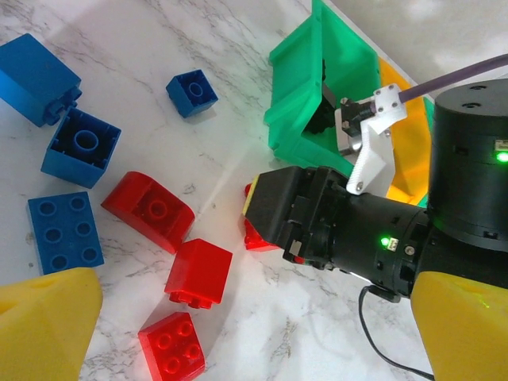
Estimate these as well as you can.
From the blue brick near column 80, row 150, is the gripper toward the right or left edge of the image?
right
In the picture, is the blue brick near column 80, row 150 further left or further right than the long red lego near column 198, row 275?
left
